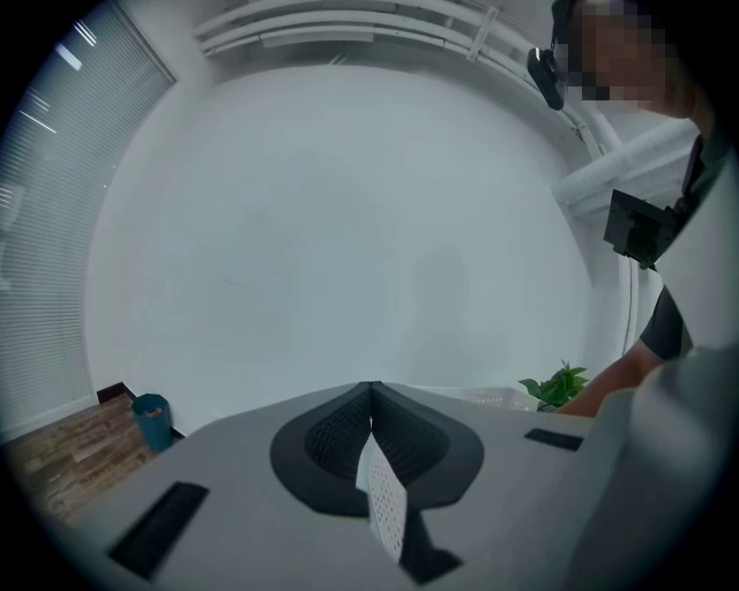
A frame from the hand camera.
(1) Tell me how far into the scene the point at (x=224, y=263) sits, measured from the camera.
A: 594mm
B: 74mm
C: 148mm
D: 297mm
Solution: A: 594mm
(2) What's the depth of the point at (x=271, y=323) in this frame?
A: 318mm
B: 166mm
C: 611mm
D: 1172mm
Solution: C: 611mm
(3) From where this photo was taken, how far away is the point at (x=258, y=298)?
A: 376mm
B: 606mm
Solution: B: 606mm
(4) how far away is the point at (x=455, y=185) from the camera in this shot
A: 335mm
B: 646mm
Solution: B: 646mm
(5) how far the point at (x=455, y=185) from the point at (x=224, y=263)
A: 1044mm
B: 1555mm
Solution: A: 1044mm
(6) Let me know the depth of the point at (x=527, y=349).
A: 422mm
B: 669mm
Solution: B: 669mm
(7) Work out how far the point at (x=346, y=278) is from the camera's viewpoint.
A: 1196mm
B: 626mm
Solution: B: 626mm
(8) Along the viewing direction, how far away is the point at (x=334, y=249)?
A: 622mm
B: 361mm
Solution: A: 622mm
